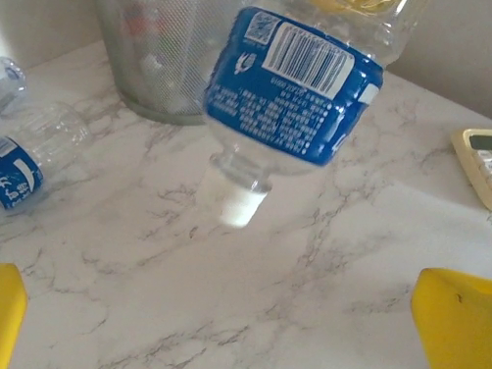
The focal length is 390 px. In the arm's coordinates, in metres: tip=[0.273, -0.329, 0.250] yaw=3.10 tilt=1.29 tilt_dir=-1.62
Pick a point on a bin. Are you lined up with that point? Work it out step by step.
Bin: pixel (168, 21)
Going straight down, the gripper lands: below the picture
Offset right in the picture: about -0.052 m
Offset up in the picture: about 0.334 m
Picture right, in the arm's axes = (cos(yaw), sin(yaw)) = (cos(3.10), sin(3.10)) = (-0.999, 0.042)
Picture up, in the arm's axes = (-sin(yaw), cos(yaw)) = (-0.042, -0.999)
Move = offset right * picture right + offset up * picture up = -0.052 * (-0.999, 0.042) + 0.334 * (-0.042, -0.999) = (0.038, -0.336) m
Target = tip + move = (0.273, -0.329) + (0.038, -0.336) = (0.311, -0.665) m
Length of the move = sqrt(0.038^2 + (-0.336)^2) = 0.338 m
Lined up (within 0.02 m)? 0.338 >= 0.02, so no
